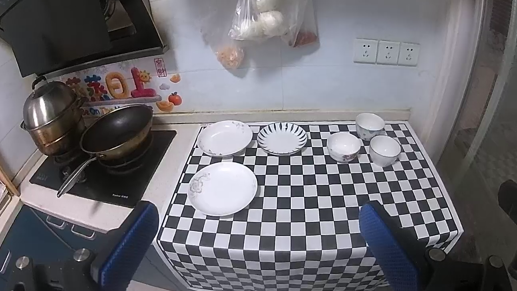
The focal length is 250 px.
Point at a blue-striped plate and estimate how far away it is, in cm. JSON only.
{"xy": [282, 138], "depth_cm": 87.8}
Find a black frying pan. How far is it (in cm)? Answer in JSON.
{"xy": [118, 132], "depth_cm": 87.6}
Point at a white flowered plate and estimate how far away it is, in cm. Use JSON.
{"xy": [223, 188], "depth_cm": 71.1}
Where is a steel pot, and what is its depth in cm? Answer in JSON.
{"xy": [50, 112], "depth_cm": 70.7}
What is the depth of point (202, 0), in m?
0.714
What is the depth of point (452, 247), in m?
0.491
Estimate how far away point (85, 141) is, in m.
0.750
